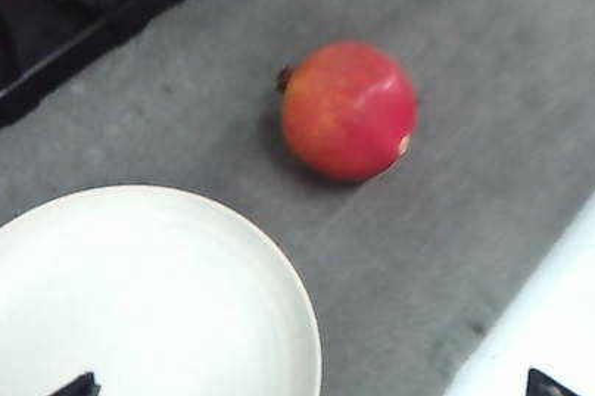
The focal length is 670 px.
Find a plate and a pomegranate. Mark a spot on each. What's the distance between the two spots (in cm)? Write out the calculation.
Plate: at (149, 287), depth: about 37.7 cm
Pomegranate: at (348, 108), depth: about 36.9 cm
Offset across the image: about 15.0 cm
Depth offset = 37.7 - 36.9 = 0.8 cm
Total distance = sqrt(offset across the image^2 + depth offset^2) = sqrt(15.0^2 + 0.8^2) = 15.0 cm
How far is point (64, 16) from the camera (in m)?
0.45
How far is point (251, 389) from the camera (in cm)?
35.7
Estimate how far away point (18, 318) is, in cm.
36.1
